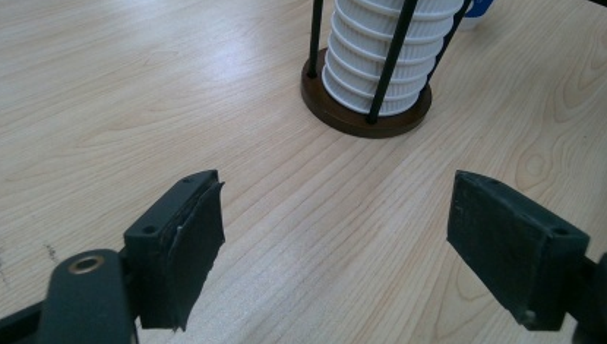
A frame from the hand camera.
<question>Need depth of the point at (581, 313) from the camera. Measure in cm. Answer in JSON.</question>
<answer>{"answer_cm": 6.4}</answer>
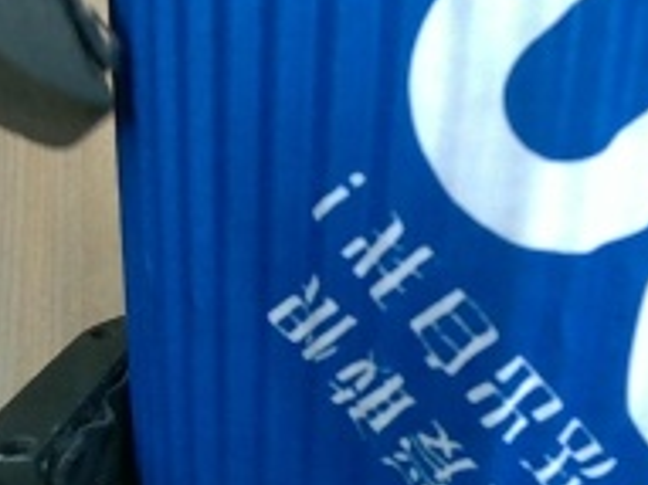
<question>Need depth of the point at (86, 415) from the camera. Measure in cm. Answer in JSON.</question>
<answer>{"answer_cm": 7.3}</answer>
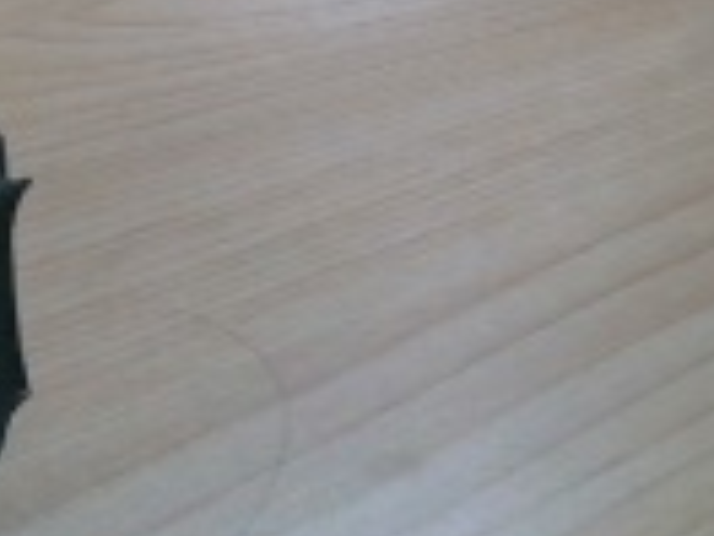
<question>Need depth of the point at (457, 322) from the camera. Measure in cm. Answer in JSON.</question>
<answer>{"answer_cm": 22.4}</answer>
